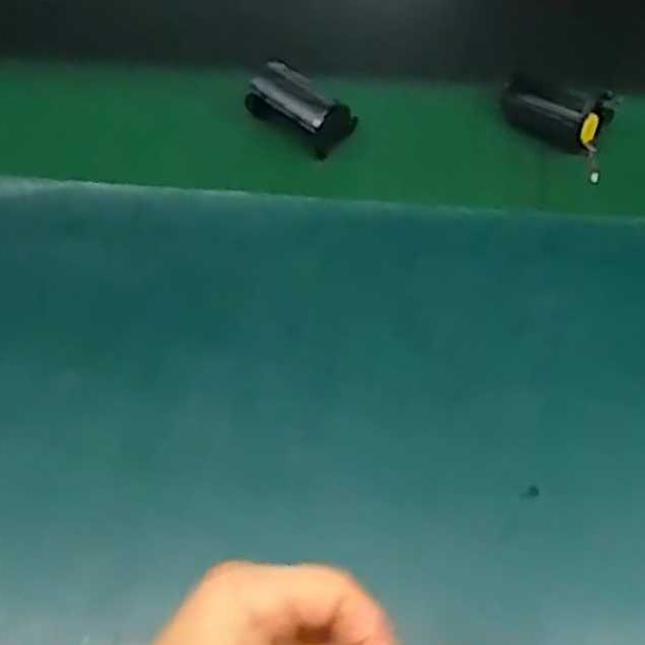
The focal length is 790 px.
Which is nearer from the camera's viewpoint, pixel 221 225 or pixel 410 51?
pixel 221 225

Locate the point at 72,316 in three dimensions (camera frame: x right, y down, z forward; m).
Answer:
(-0.151, -0.003, 0.482)

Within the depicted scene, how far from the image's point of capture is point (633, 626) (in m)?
0.395

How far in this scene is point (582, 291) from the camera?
49.5 cm

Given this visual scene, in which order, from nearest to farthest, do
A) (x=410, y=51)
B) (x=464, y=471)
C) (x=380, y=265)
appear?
1. (x=464, y=471)
2. (x=380, y=265)
3. (x=410, y=51)

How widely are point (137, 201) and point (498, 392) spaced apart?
10.30 inches

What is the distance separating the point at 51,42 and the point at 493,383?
649mm

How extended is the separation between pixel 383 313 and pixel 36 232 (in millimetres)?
224

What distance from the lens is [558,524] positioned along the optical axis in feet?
1.387

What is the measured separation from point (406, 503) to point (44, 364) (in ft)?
0.738

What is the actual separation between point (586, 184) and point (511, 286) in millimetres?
126

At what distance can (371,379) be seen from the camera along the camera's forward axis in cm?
46.1

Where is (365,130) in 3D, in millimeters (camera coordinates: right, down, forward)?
(32, -141, 578)

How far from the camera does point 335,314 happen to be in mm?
483

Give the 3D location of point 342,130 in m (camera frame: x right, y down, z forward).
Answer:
(0.015, -0.138, 0.566)

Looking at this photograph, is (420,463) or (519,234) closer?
(420,463)

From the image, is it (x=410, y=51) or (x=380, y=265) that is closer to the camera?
(x=380, y=265)

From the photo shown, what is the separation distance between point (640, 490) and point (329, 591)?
0.223 m

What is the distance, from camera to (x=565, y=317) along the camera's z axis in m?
0.486

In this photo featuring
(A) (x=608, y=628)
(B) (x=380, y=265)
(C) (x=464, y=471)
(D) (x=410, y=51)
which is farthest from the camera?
(D) (x=410, y=51)

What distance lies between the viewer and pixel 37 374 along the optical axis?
0.465m

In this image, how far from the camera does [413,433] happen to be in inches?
17.64

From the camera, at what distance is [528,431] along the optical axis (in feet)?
1.462
